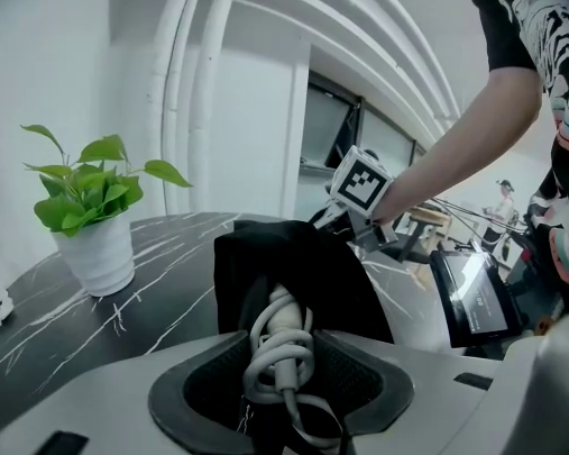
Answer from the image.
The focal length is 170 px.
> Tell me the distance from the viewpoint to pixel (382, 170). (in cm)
20.9
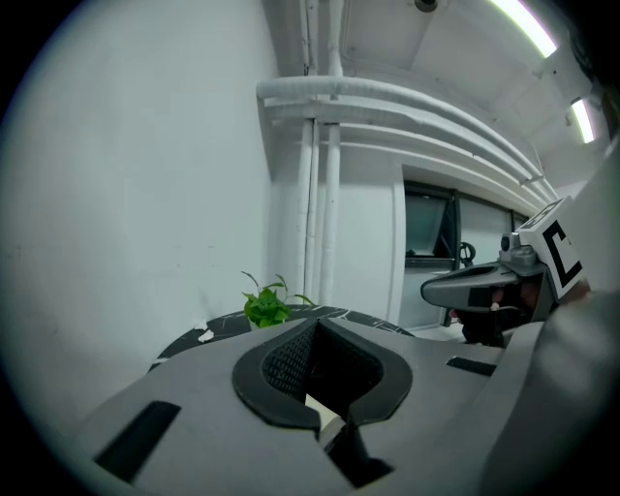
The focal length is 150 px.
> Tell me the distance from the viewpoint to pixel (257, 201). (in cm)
90.6
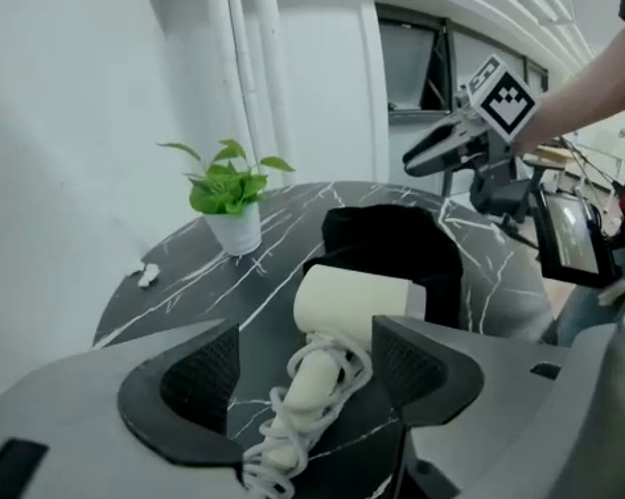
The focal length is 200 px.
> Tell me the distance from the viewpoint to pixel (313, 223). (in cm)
44.6
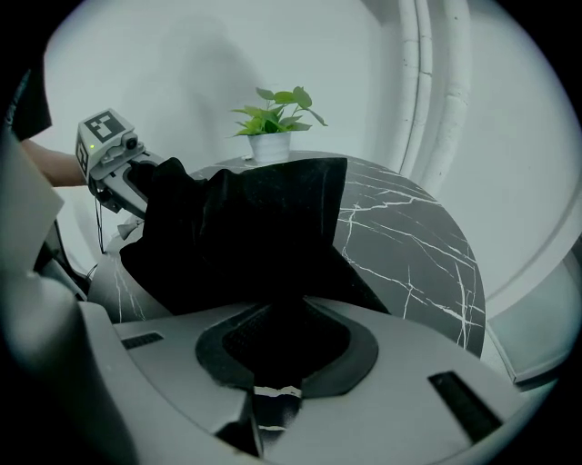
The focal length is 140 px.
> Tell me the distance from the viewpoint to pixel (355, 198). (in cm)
23.1
